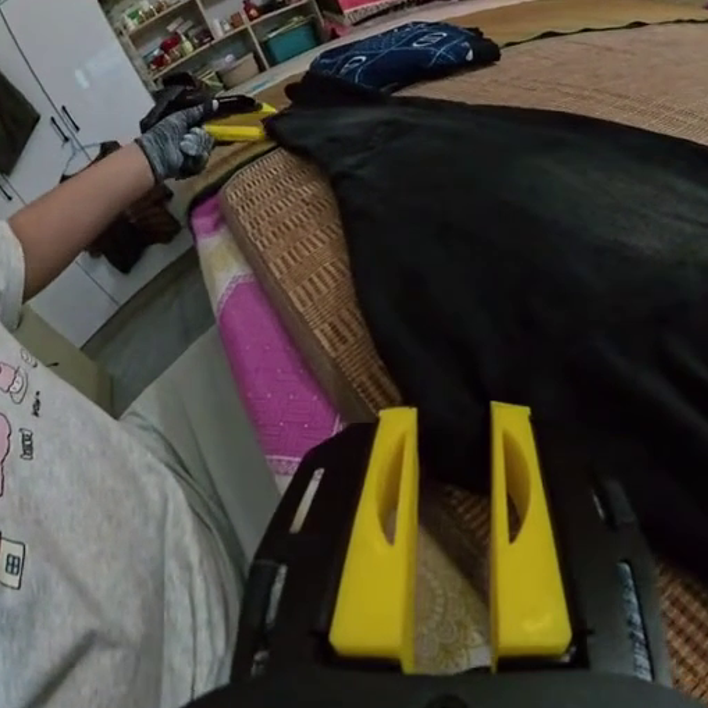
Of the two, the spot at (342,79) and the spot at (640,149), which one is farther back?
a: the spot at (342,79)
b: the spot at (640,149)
a
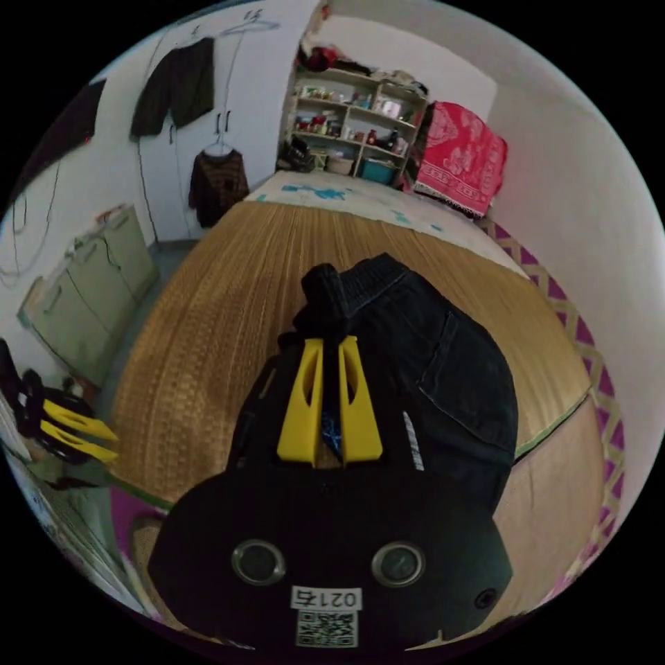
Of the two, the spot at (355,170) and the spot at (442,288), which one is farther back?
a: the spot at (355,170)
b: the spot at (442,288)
a
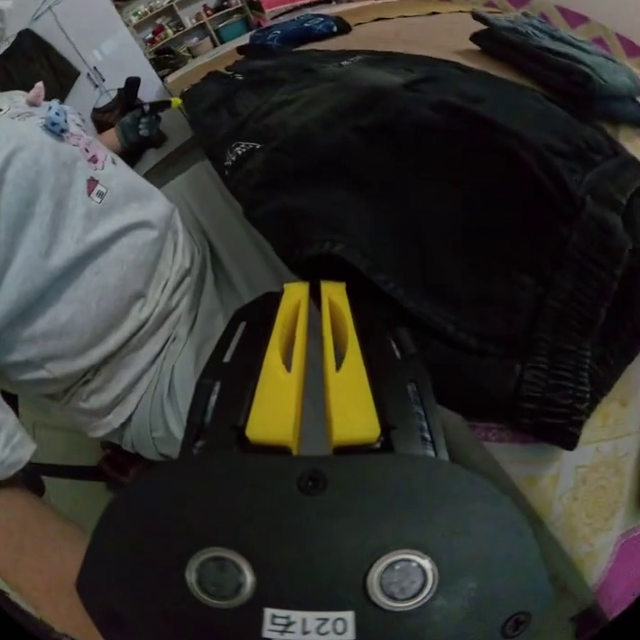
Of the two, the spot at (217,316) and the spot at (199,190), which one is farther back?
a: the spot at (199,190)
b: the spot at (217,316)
a
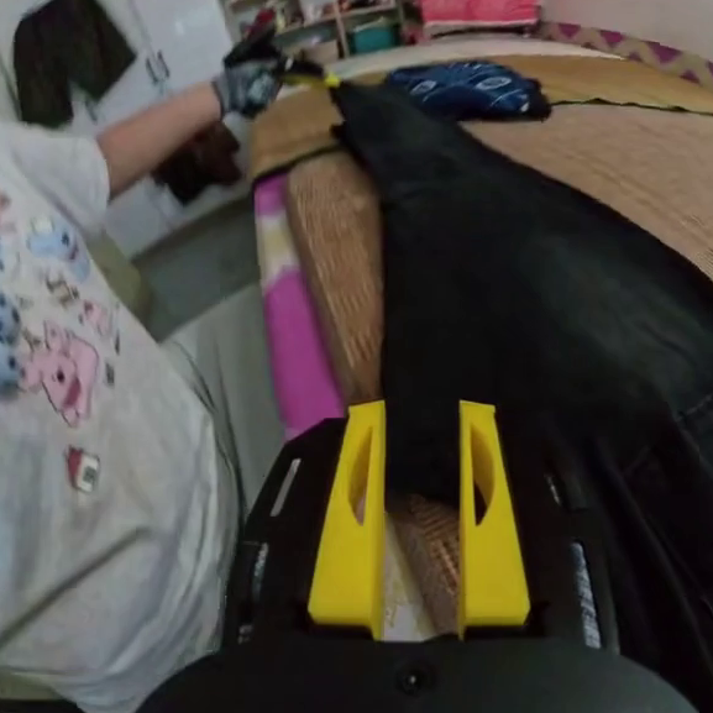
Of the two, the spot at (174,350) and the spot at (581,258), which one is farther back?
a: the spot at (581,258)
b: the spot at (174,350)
b
